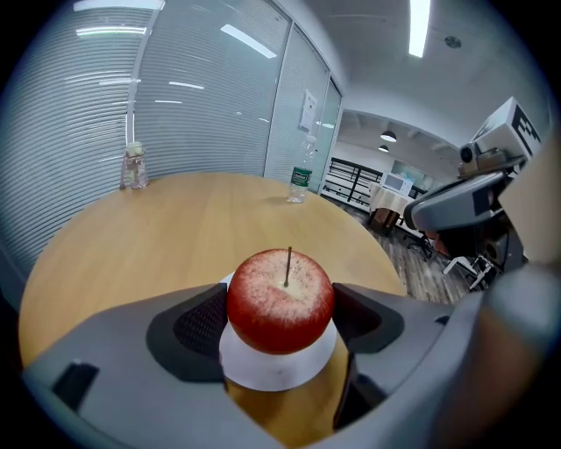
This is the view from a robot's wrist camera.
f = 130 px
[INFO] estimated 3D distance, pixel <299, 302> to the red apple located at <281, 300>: 9 millimetres
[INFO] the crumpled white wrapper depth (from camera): Not found
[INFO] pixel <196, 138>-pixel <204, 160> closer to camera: Pixel <196, 138>
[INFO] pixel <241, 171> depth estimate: 1047 millimetres
